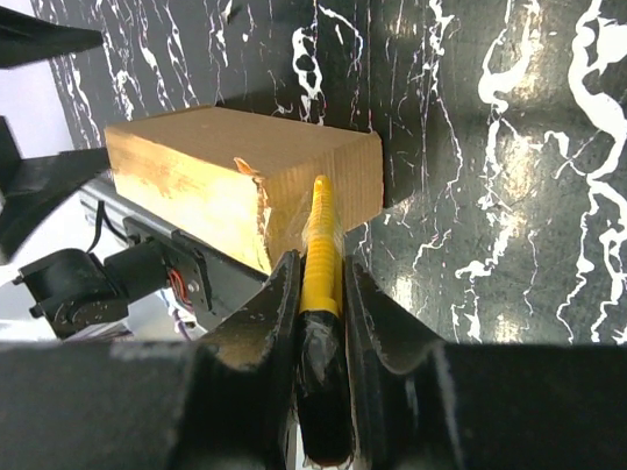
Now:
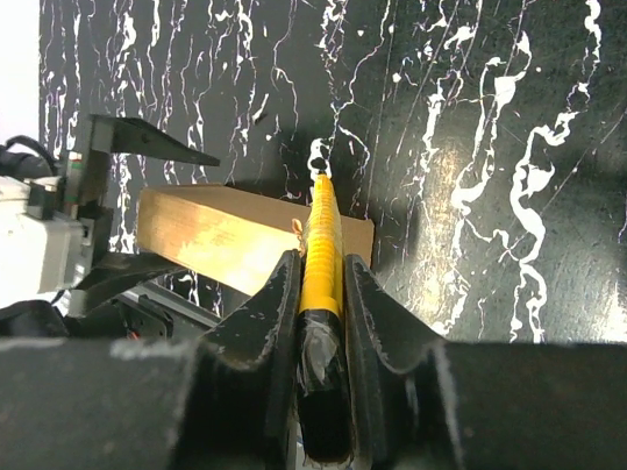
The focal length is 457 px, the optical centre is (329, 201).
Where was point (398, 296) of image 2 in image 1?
[422, 228]
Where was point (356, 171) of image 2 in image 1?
[350, 67]
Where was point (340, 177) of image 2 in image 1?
[332, 78]
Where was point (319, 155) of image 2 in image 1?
[303, 51]
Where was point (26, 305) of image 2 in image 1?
[55, 256]
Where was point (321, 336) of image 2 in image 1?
moved
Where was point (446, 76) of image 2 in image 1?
out of view
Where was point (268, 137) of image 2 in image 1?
[245, 38]
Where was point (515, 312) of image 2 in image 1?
[583, 249]
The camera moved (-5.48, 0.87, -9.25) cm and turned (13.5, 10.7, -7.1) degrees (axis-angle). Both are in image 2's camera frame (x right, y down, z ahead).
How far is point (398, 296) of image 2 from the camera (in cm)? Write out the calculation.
Match in image 1: (422, 228)
Lens distortion: small
Without the rotation = (422, 228) rotated by (-13.5, -10.7, 7.1) degrees = (326, 345)
Shift in x = 326 - 398 = -72 px
Pixels from centre = 326 - 329 = -3 px
Depth = (focal length · move right - pixels from centre · move ahead) / shift = (457 · (-5.48) - (-3) · (-9.25)) / (-72) = (-2504.36 - 27.75) / (-72) = -2532.11 / (-72) = 35.2 cm
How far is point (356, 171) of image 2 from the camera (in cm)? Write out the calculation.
Match in image 1: (350, 67)
Lens distortion: small
Without the rotation = (350, 67) rotated by (-13.5, -10.7, 7.1) degrees = (274, 176)
Shift in x = 274 - 356 = -82 px
Pixels from centre = 274 - 329 = -55 px
Depth = (focal length · move right - pixels from centre · move ahead) / shift = (457 · (-5.48) - (-55) · (-9.25)) / (-82) = (-2504.36 - 508.75) / (-82) = -3013.11 / (-82) = 36.7 cm
